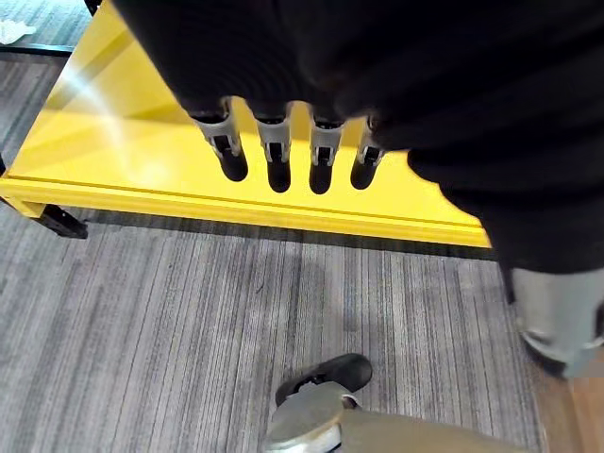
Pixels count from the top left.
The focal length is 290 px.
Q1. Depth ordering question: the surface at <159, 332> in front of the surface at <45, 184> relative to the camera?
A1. no

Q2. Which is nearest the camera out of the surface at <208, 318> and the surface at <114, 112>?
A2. the surface at <114, 112>

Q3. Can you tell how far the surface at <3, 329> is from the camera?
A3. 22.2 in

